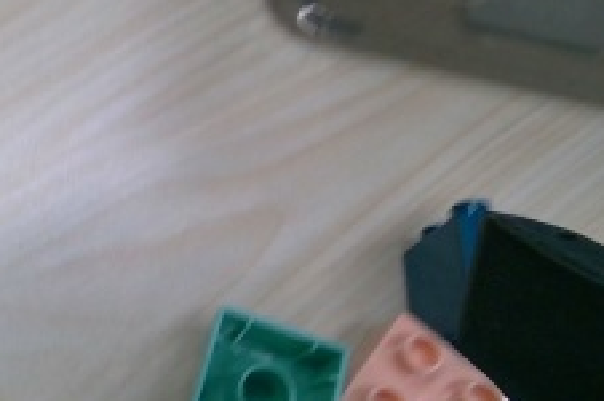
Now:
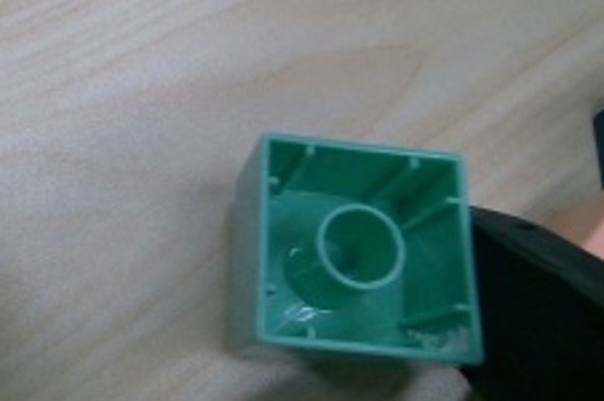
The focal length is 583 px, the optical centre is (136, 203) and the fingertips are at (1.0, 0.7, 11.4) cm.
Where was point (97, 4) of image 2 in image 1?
[53, 191]
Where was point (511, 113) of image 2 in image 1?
[345, 255]
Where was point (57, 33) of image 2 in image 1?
[25, 215]
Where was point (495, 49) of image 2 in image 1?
[335, 206]
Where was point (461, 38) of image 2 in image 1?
[310, 200]
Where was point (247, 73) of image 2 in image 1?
[157, 237]
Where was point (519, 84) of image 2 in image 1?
[351, 233]
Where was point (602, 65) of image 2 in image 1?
[409, 215]
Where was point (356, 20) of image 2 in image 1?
[236, 191]
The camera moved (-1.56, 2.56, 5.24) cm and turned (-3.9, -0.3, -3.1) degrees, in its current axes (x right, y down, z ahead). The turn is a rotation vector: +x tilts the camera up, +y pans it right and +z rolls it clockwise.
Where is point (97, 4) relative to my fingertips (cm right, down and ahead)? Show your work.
In image 1: (53, 191)
Lens distortion: small
Without the rotation = (53, 191) rotated by (3.9, 0.3, 3.1) degrees = (58, 147)
Parallax in y = 147 - 4 = 143 px
Pixels from centre = 147 - 203 = -56 px
Depth = (focal length * move down - pixels from centre * move ahead) / parallax = (583 * 2.56 - (-56) * 5.24) / 143 = (1492.48 - (-293.44)) / 143 = 1785.92 / 143 = 12.5 cm
Right of the camera = (x - centre x) * depth / focal length = (97 - 136) * 12.5 / 583 = -0.8 cm
Down from the camera = (y - centre y) * depth / focal length = (4 - 203) * 12.5 / 583 = -4.3 cm
From the fingertips = (right, down, depth) - fingertips = (-0.8, -4.3, 12.5) - (1.0, 0.7, 11.4) = (-1.8, -5.0, 1.1) cm
Is that point where the fingertips would close? no
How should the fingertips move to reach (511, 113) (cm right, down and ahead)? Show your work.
In image 1: (345, 255)
Lens distortion: small
Without the rotation = (345, 255) rotated by (3.9, 0.3, 3.1) degrees = (345, 227)
Parallax in x = 345 - 511 = -166 px
Pixels from centre = 345 - 136 = 209 px
Depth = (focal length * move right - pixels from centre * move ahead) / parallax = (583 * (-1.56) - 209 * 5.24) / (-166) = (-909.48 - 1095.16) / (-166) = -2004.64 / (-166) = 12.1 cm
Right of the camera = (x - centre x) * depth / focal length = (511 - 136) * 12.1 / 583 = 7.8 cm
Down from the camera = (y - centre y) * depth / focal length = (113 - 203) * 12.1 / 583 = -1.9 cm
From the fingertips = (right, down, depth) - fingertips = (7.8, -1.9, 12.1) - (1.0, 0.7, 11.4) = (6.8, -2.6, 0.7) cm
Is that point where the fingertips would close? no
